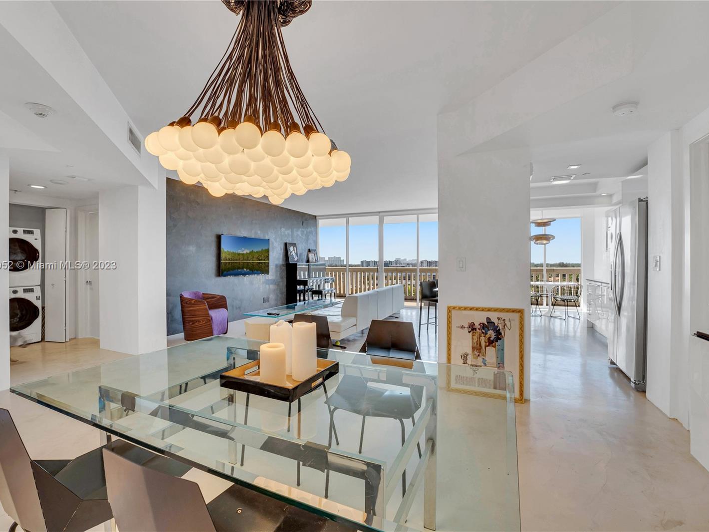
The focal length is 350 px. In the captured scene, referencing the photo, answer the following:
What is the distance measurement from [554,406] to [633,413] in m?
0.56

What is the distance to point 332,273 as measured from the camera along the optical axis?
31.0 feet

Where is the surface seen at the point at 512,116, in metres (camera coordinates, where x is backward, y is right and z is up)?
(-2.42, 1.10, 1.04)

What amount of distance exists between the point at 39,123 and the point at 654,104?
12.9 feet

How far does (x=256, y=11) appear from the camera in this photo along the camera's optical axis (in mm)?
1387

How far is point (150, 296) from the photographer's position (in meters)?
4.53

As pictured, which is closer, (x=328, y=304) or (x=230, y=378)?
(x=230, y=378)

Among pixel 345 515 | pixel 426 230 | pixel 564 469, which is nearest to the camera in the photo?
pixel 345 515

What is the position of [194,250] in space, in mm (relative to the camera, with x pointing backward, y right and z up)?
(-5760, -2641, 252)

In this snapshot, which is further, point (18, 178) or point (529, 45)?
point (18, 178)

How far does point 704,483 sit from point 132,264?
5.40m

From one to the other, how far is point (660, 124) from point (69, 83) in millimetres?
3757

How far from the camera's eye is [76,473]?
4.49 feet

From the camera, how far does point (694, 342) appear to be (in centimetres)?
205

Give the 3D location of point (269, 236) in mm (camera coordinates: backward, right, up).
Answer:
(-7507, -1840, 641)

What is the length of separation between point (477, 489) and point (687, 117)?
2880mm

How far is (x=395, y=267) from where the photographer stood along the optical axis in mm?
8707

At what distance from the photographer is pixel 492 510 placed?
91 cm

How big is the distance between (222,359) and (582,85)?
2608 millimetres

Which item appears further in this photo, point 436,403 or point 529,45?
point 529,45

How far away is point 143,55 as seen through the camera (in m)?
2.13

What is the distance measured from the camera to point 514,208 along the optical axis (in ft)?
9.46

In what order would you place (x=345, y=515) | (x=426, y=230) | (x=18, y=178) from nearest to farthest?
(x=345, y=515) < (x=18, y=178) < (x=426, y=230)
